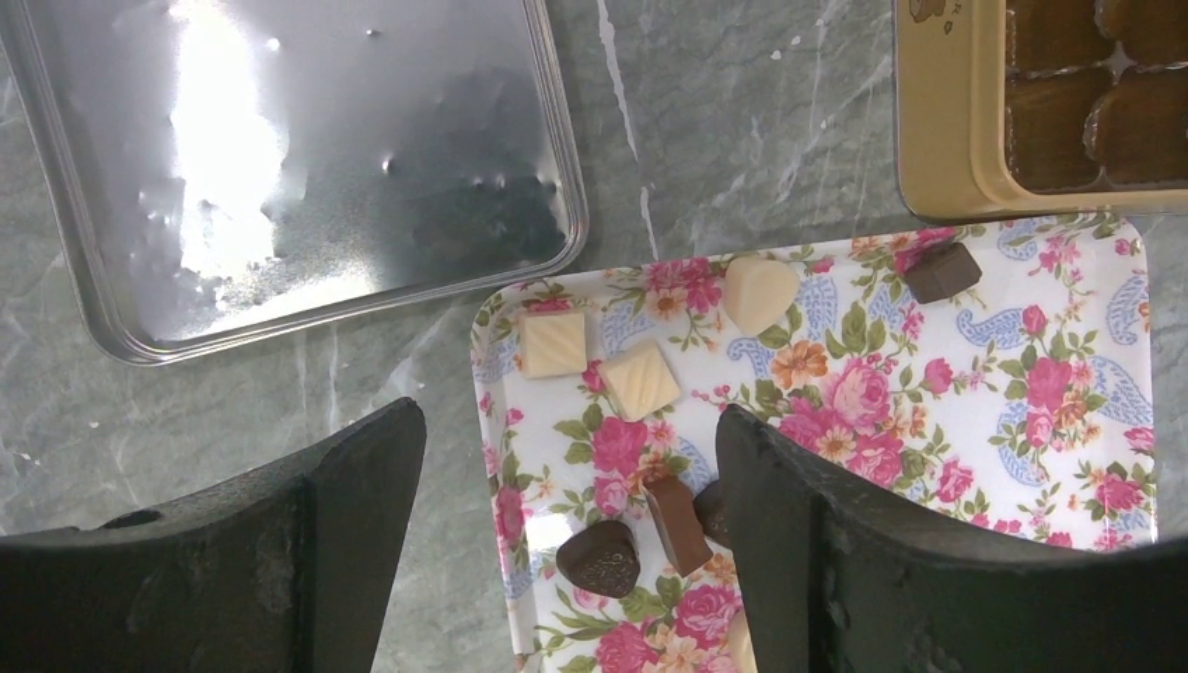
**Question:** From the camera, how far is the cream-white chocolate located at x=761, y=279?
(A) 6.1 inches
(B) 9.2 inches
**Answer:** (B) 9.2 inches

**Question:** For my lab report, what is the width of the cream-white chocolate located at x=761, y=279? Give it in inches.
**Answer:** 1.1 inches.

